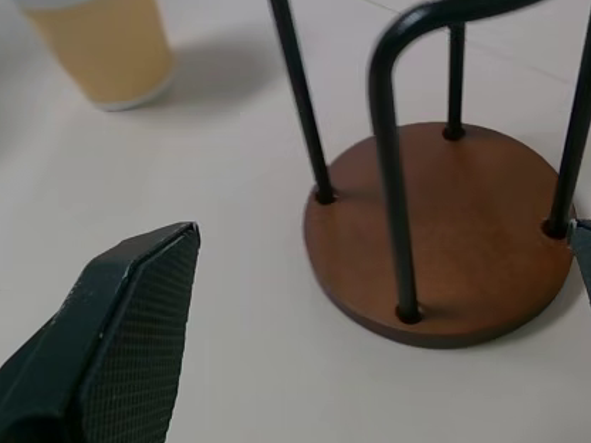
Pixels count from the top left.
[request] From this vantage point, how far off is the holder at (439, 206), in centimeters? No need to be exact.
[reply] approximately 22 cm
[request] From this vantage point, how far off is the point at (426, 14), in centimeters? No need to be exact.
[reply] approximately 11 cm
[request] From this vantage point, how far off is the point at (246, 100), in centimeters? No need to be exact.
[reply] approximately 30 cm
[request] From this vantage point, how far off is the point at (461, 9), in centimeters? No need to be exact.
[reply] approximately 10 cm
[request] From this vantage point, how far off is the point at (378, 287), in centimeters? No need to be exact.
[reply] approximately 20 cm
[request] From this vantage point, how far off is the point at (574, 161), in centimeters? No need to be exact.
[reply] approximately 16 cm
